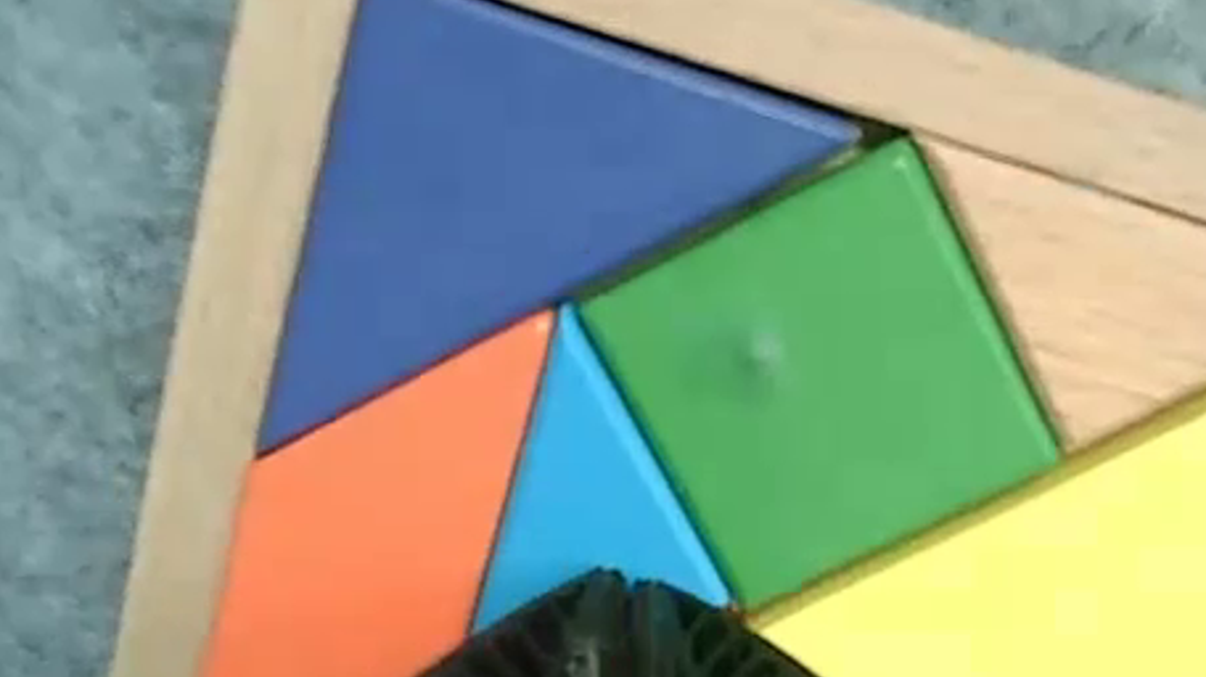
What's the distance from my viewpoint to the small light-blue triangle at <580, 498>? roughly 11.8 cm
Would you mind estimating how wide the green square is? roughly 3.4 cm
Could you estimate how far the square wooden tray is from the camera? roughly 11.3 cm
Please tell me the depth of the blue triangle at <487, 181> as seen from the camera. roughly 11.1 cm
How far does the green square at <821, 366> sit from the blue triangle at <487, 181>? roughly 3.6 cm
